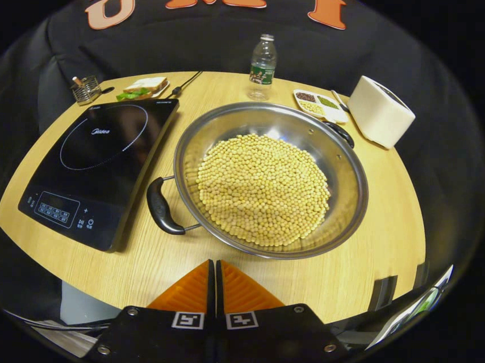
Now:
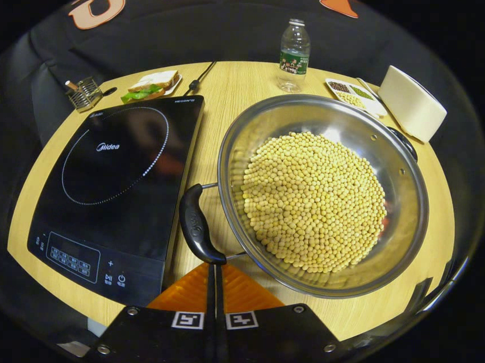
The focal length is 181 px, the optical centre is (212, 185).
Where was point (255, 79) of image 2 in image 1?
[230, 88]
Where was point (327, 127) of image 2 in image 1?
[271, 128]
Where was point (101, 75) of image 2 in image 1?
[103, 75]
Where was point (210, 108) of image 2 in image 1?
[185, 110]
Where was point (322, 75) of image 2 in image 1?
[294, 86]
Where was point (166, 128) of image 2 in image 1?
[145, 122]
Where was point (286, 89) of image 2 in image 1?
[254, 97]
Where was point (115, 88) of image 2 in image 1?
[113, 87]
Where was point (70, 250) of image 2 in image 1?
[56, 203]
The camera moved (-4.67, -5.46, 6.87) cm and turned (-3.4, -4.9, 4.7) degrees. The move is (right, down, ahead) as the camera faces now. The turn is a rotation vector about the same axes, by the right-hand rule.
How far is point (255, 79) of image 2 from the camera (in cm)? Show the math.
In image 1: (230, 88)
Lens distortion: too large to triangulate
Depth by eye ≈ 39.3 cm
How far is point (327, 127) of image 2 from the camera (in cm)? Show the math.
In image 1: (271, 128)
Lens distortion: too large to triangulate
Depth by eye ≈ 23.2 cm
